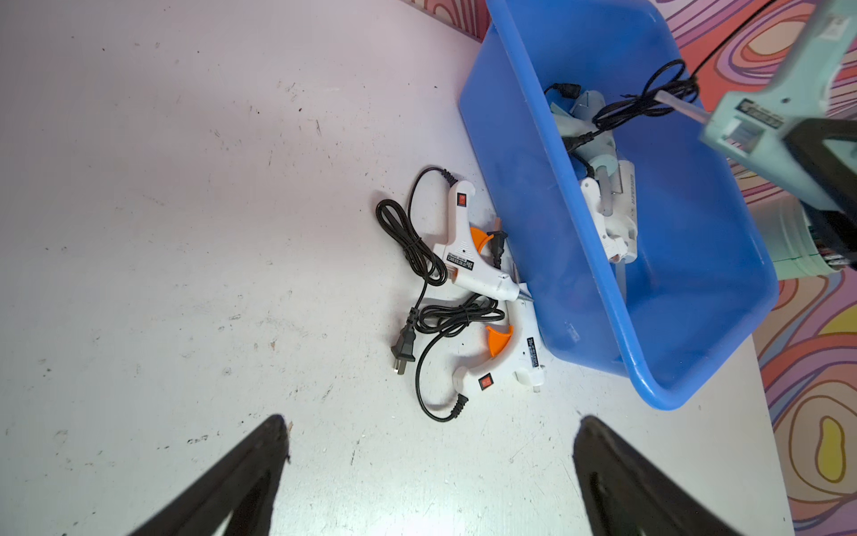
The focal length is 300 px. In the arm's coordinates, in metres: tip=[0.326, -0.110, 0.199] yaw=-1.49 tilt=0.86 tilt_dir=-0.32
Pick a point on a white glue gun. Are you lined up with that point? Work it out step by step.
White glue gun: pixel (474, 274)
Where the gripper would land if lowered straight down: (341, 388)
Offset right in the picture ≈ 0.120 m
Offset up in the picture ≈ 0.100 m
Picture right, in the arm's axes = (cos(yaw), sin(yaw)) = (cos(-1.49), sin(-1.49)) = (0.081, -0.997)
Picture up, in the arm's axes = (-sin(yaw), cos(yaw)) = (0.997, 0.081)
Move = offset right · picture right + offset up · picture up = 0.120 · (0.081, -0.997) + 0.100 · (0.997, 0.081) = (0.109, -0.112) m
Goal = tip + move = (0.326, -0.110) + (0.109, -0.112) = (0.435, -0.222) m
Length of the move = √(0.109² + (-0.112)²) = 0.156 m
Lined up (within 0.02 m)? 0.156 ≥ 0.02, so no
